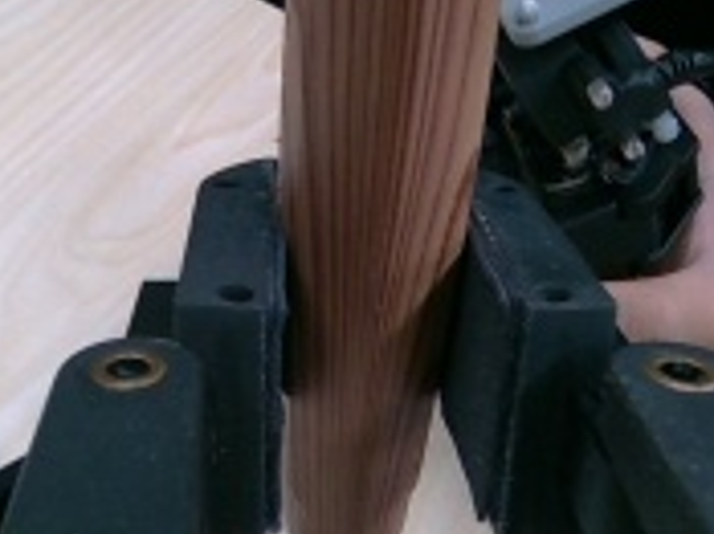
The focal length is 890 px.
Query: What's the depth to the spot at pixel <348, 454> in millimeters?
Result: Somewhere near 112 mm.
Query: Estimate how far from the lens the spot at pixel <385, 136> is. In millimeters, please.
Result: The camera is 86 mm from the spot at pixel <385, 136>.
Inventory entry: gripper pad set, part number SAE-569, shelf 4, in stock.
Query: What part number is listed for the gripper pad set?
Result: The part number listed is SAE-569.
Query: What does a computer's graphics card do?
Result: It produces the images that are shown on the screen.
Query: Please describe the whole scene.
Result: A brown, round wooden piece with dark grain lines stands between two black gripper jaws. Behind it is a pale surface with a wood-grain pattern. At the upper right, part of a hand is next to a black device with metal screws.
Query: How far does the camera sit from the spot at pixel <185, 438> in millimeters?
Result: Maybe 67 mm.
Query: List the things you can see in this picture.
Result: There is a brown wooden rod, a pair of black gripper jaws, a black device with metal screws, part of a hand and a pale wood-grain surface.
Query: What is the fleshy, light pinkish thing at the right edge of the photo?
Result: Part of a person's hand
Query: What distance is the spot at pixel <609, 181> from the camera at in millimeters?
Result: Estimated at 246 mm.
